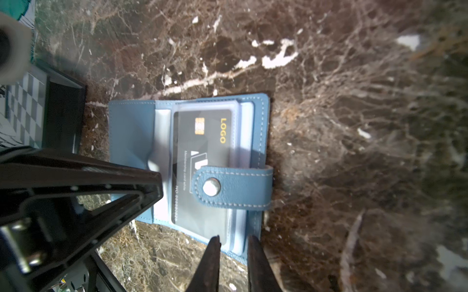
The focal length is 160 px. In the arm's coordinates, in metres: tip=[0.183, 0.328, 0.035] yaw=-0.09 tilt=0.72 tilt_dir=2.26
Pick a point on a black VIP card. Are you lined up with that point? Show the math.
Black VIP card: at (202, 141)
Going straight down, the gripper lands at: (241, 235)
Offset right in the image ≈ -0.027 m
Offset up in the image ≈ 0.058 m
Image right, in the arm's axes = (cos(yaw), sin(yaw)) = (cos(-0.09), sin(-0.09)) = (0.996, -0.090)
Image up, in the arm's axes = (-sin(yaw), cos(yaw)) = (0.090, 0.996)
Move = offset right · image right + offset up · image up = -0.027 · (0.996, -0.090) + 0.058 · (0.090, 0.996) = (-0.022, 0.060) m
New position = tip + move = (0.183, 0.328) + (-0.022, 0.060) = (0.161, 0.388) m
Distance to move = √((-0.022)² + 0.060²) = 0.064 m
Lined up (within 0.02 m)? 0.064 ≥ 0.02, so no
